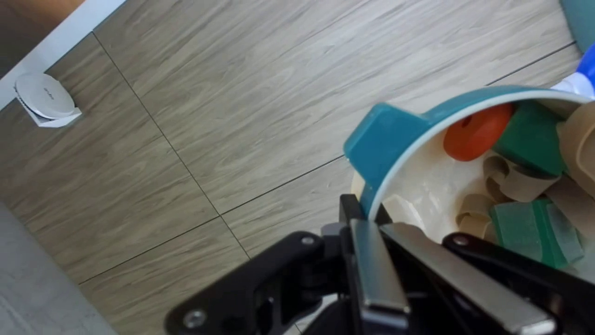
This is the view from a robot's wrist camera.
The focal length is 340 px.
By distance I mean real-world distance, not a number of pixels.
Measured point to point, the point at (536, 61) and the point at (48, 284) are 270.3 cm apart.
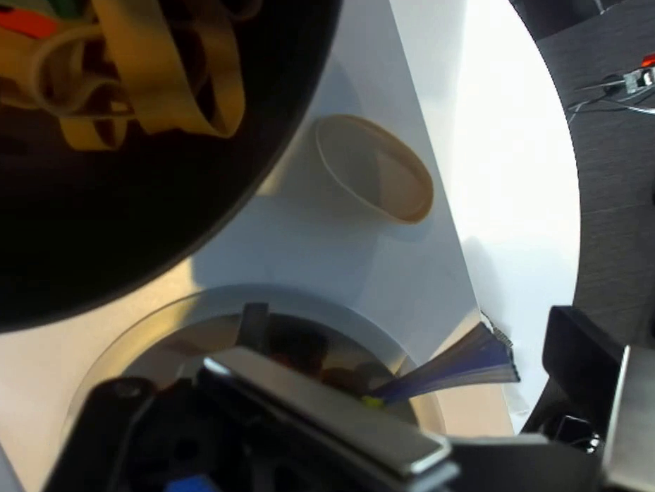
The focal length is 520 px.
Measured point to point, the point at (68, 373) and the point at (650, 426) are 20.0 cm apart.
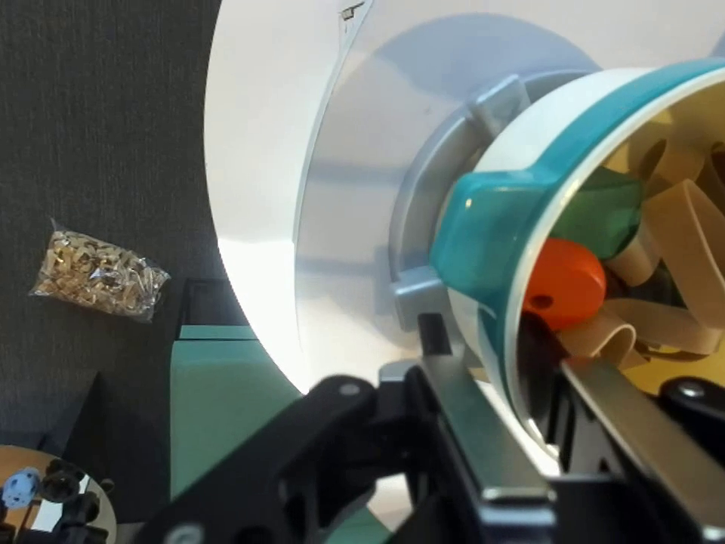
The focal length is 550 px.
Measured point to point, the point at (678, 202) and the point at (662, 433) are 8.7 cm apart.
